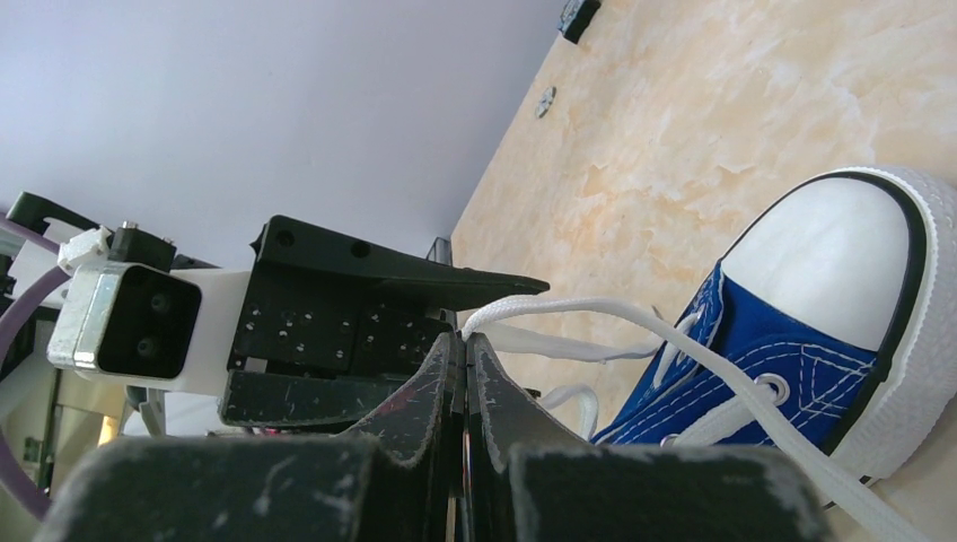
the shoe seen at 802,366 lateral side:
right
